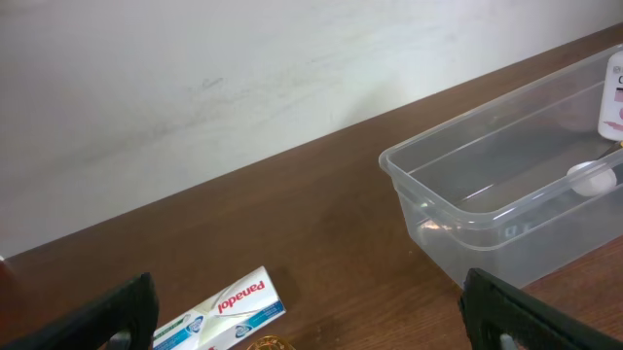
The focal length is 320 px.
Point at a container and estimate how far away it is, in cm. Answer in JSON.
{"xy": [500, 219], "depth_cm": 19.4}
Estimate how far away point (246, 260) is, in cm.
38.7
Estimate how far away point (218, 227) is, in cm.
47.4
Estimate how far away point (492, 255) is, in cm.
21.4
